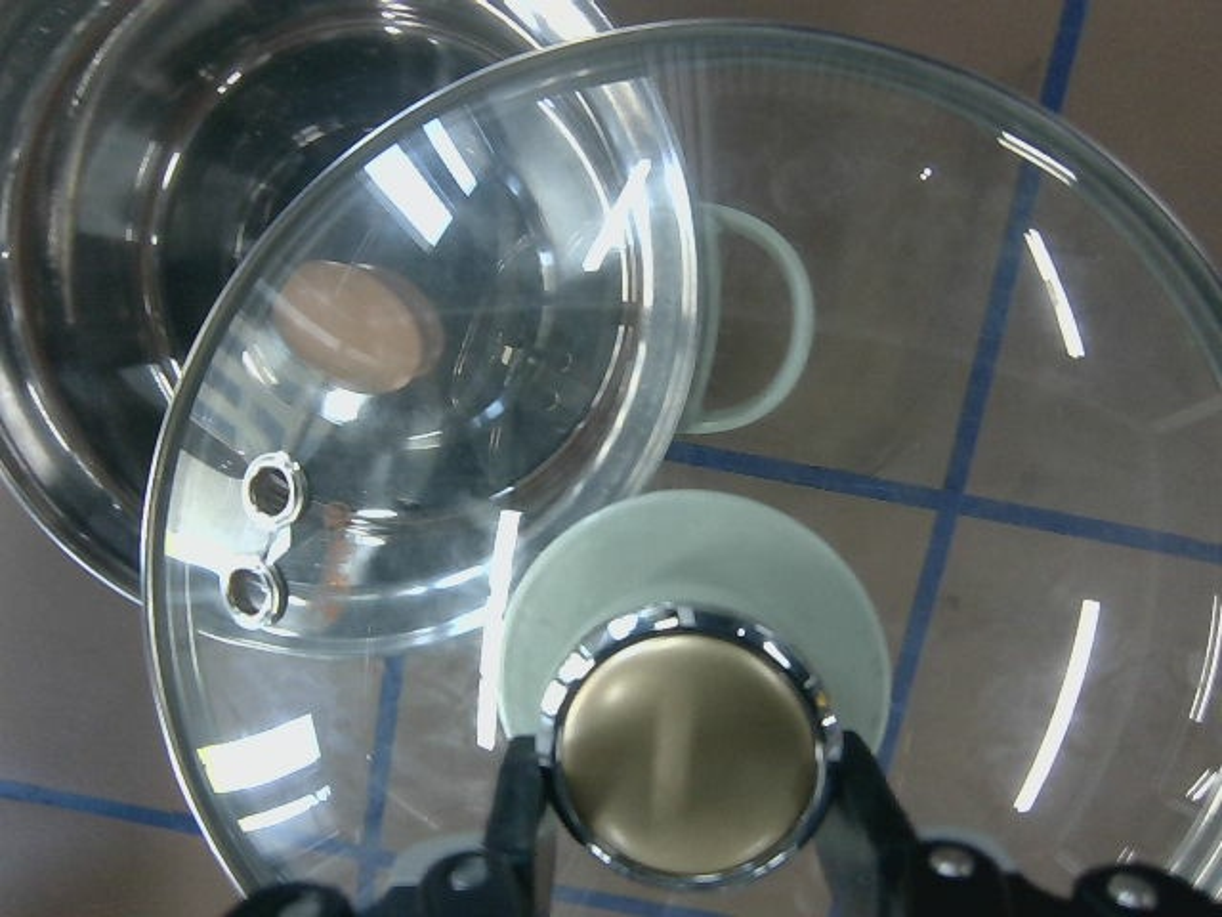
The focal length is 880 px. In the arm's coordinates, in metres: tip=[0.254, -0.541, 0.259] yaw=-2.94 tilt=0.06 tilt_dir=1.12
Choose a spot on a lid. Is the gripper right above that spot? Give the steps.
Lid: pixel (982, 440)
Going straight down, the gripper lands at: (682, 784)
Gap right in the picture: about 0.147 m
Gap up in the picture: about 0.030 m
Picture right, in the arm's axes = (cos(yaw), sin(yaw)) = (cos(-2.94), sin(-2.94)) = (-0.980, -0.200)
Picture up, in the arm's axes = (-sin(yaw), cos(yaw)) = (0.200, -0.980)
Move = gap right * picture right + gap up * picture up = 0.147 * (-0.980, -0.200) + 0.030 * (0.200, -0.980) = (-0.138, -0.059) m
New position = tip + move = (0.254, -0.541) + (-0.138, -0.059) = (0.116, -0.600) m
Length of the move = sqrt((-0.138)^2 + (-0.059)^2) = 0.150 m
Lined up (within 0.02 m)? 0.150 >= 0.02, so no
